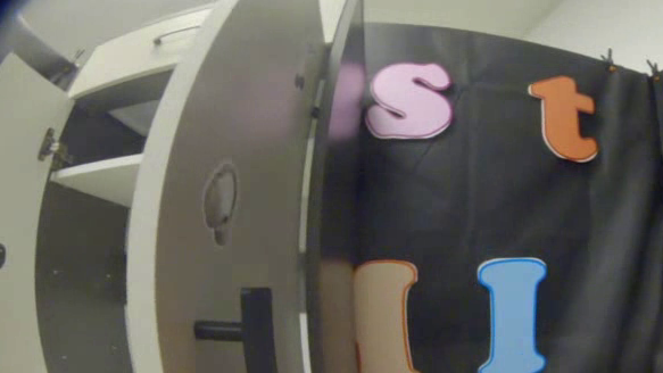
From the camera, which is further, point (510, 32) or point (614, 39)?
point (510, 32)

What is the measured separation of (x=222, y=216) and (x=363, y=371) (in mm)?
592

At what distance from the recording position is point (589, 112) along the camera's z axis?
75.9 cm

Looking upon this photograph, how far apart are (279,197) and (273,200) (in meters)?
0.02

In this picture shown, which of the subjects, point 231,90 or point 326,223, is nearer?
point 231,90

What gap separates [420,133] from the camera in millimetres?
772

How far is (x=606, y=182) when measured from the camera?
27.30 inches

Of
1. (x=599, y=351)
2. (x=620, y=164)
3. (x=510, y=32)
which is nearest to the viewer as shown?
(x=599, y=351)

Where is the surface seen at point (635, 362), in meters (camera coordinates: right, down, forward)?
(0.689, 0.454, 0.532)

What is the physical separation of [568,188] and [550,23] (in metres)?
1.49

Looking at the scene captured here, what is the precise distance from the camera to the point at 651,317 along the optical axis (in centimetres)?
55.4

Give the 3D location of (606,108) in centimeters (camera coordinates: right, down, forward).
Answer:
(69.2, -28.5, 76.0)

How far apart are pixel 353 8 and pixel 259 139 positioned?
353 millimetres

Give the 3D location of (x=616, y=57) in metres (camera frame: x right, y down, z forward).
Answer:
(0.942, -0.620, 0.970)

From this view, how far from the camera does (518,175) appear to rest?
2.373ft

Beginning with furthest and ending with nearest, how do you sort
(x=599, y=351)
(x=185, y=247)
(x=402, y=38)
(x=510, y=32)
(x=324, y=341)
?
1. (x=510, y=32)
2. (x=402, y=38)
3. (x=599, y=351)
4. (x=324, y=341)
5. (x=185, y=247)

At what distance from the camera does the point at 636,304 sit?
0.58 m

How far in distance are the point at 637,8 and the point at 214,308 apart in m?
1.62

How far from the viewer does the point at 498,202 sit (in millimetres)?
709

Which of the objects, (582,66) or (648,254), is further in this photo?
(582,66)

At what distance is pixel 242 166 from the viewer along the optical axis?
0.24m

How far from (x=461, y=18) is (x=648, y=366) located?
2196mm

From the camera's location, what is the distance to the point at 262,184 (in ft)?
0.90
